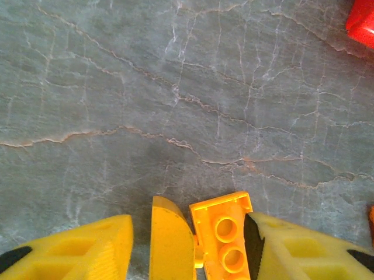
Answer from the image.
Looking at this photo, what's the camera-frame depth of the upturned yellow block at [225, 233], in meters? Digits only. 0.120
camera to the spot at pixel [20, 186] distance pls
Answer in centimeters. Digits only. 12.1
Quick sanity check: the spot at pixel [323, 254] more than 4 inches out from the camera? Nope.
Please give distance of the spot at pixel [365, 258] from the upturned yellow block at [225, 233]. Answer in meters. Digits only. 0.069
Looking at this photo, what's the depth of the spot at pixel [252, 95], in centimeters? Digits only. 14.1
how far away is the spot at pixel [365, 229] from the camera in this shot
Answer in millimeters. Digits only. 141
